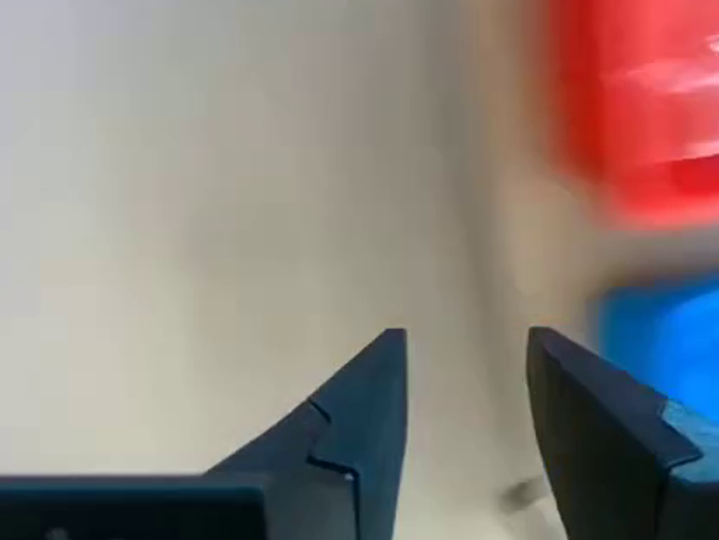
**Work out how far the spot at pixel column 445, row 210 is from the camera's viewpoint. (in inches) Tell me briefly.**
The spot at pixel column 445, row 210 sits 9.5 in from the camera.

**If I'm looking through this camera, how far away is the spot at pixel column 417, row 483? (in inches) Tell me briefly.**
The distance between the lens and the spot at pixel column 417, row 483 is 10.2 in.

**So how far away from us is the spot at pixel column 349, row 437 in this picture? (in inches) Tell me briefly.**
The depth of the spot at pixel column 349, row 437 is 2.6 in.

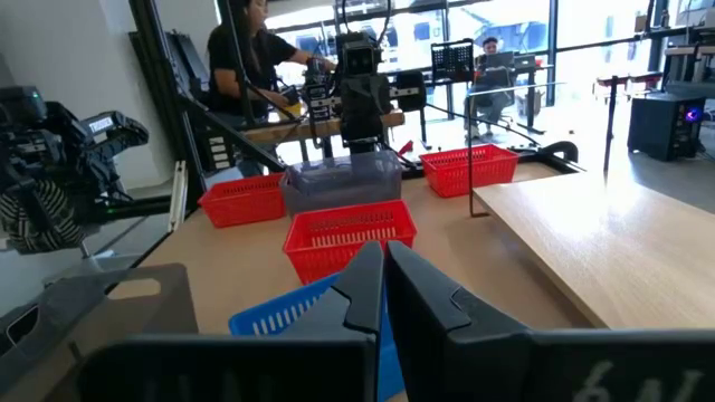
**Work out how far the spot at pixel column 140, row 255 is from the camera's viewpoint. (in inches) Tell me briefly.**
The spot at pixel column 140, row 255 sits 23.3 in from the camera.

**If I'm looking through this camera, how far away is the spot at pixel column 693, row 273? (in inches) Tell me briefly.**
The distance between the lens and the spot at pixel column 693, row 273 is 12.3 in.

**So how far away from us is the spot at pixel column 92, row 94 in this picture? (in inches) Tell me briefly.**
The depth of the spot at pixel column 92, row 94 is 111.4 in.

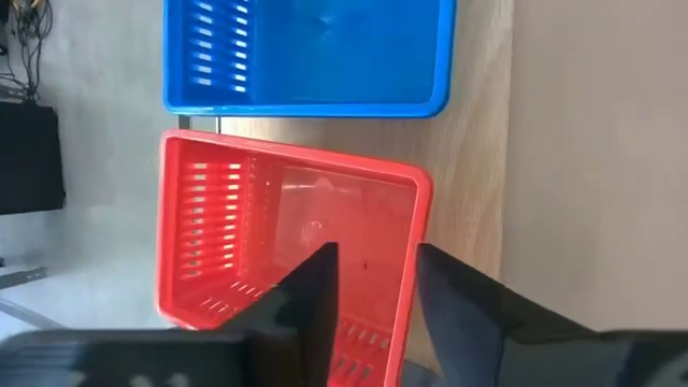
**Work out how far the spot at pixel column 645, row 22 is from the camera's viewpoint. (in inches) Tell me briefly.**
The spot at pixel column 645, row 22 sits 7.9 in from the camera.

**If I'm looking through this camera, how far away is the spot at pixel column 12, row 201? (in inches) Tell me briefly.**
The distance between the lens and the spot at pixel column 12, row 201 is 56.9 in.

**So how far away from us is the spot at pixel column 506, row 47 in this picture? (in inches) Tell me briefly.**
The depth of the spot at pixel column 506, row 47 is 8.1 in.

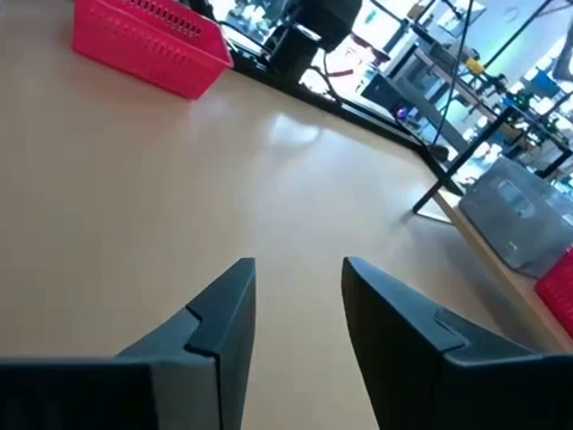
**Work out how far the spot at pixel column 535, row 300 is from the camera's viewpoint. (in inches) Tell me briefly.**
The spot at pixel column 535, row 300 sits 17.4 in from the camera.

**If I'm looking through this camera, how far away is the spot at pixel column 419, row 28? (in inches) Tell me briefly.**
The distance between the lens and the spot at pixel column 419, row 28 is 138.4 in.

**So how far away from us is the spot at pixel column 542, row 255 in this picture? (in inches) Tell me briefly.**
The depth of the spot at pixel column 542, row 255 is 17.9 in.

